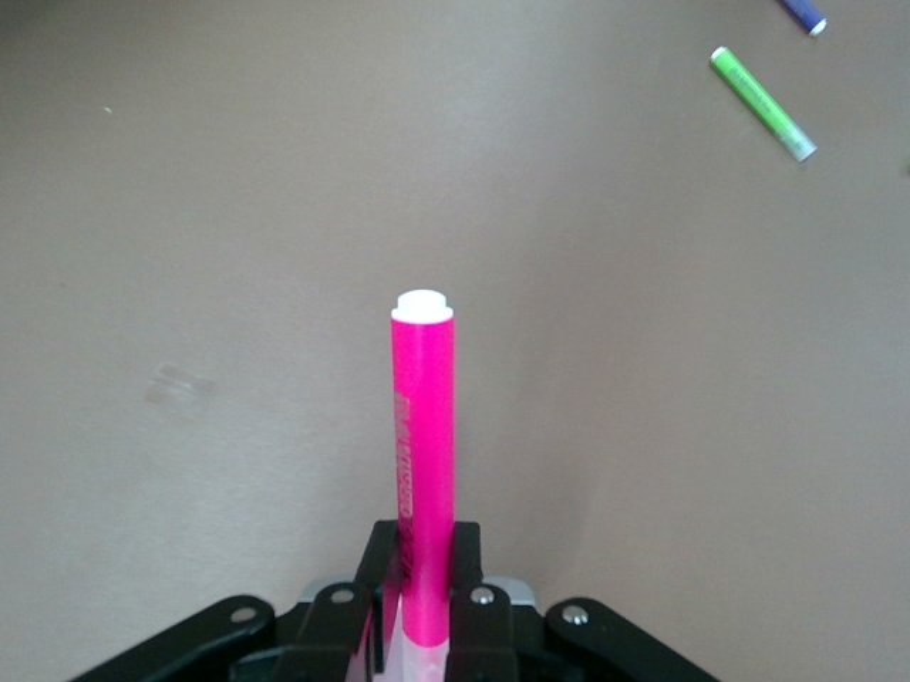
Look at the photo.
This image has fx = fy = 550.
[request] Measure the width of the pink marker at (421,318) from the image.
[reply] 1.4 centimetres.
[request] How do the pink marker at (421,318) and the blue marker at (814,24) compare, which is closer to the camera?
[reply] The pink marker.
